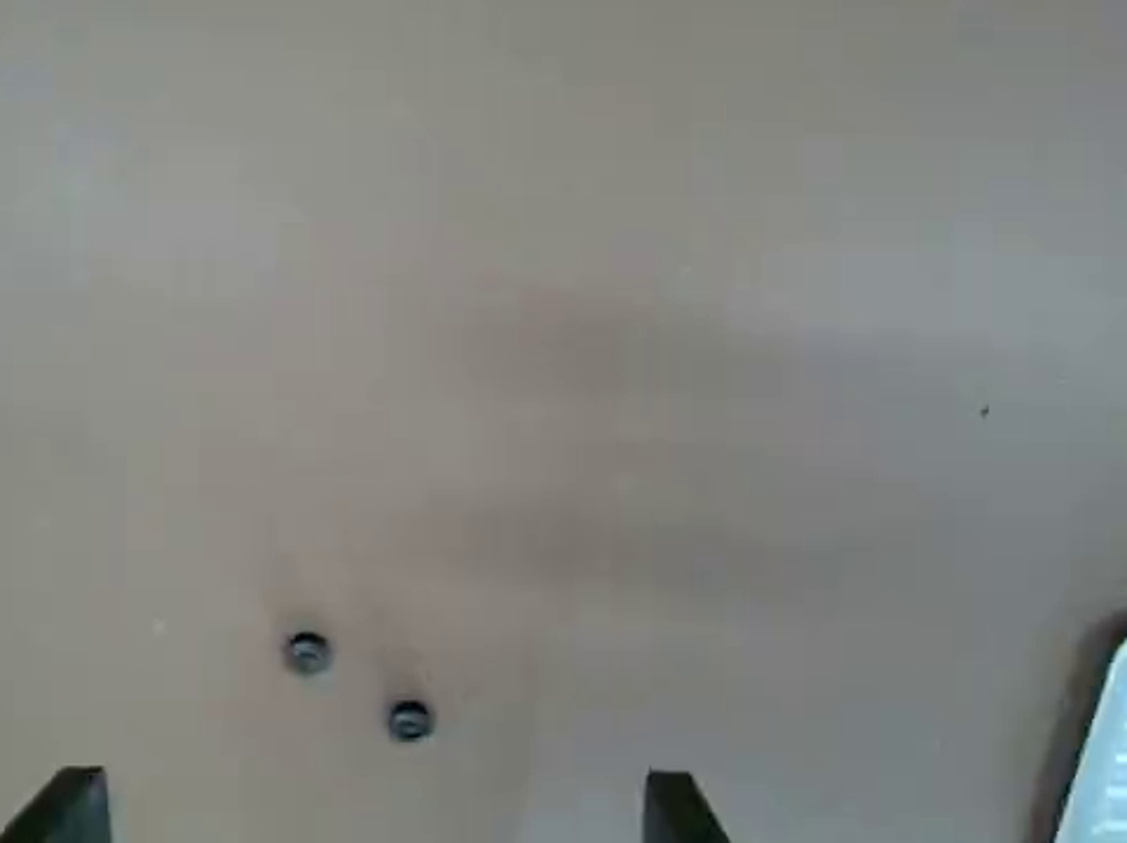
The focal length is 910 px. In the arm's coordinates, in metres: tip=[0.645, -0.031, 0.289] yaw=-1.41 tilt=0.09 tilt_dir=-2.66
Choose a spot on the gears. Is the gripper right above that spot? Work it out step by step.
Gears: pixel (303, 656)
Where the gripper would land: (406, 470)
Gap right in the picture ≈ -0.053 m
Gap up in the picture ≈ -0.095 m
Picture right, in the arm's axes = (cos(yaw), sin(yaw)) = (cos(-1.41), sin(-1.41)) = (0.160, -0.987)
Picture up, in the arm's axes = (-sin(yaw), cos(yaw)) = (0.987, 0.160)
Move = gap right × picture right + gap up × picture up = -0.053 × (0.160, -0.987) + (-0.095) × (0.987, 0.160) = (-0.102, 0.037) m
New position = tip + move = (0.645, -0.031) + (-0.102, 0.037) = (0.543, 0.006) m
Length of the move = √((-0.102)² + 0.037²) = 0.109 m
Lined up (within 0.02 m)? 0.109 ≥ 0.02, so no
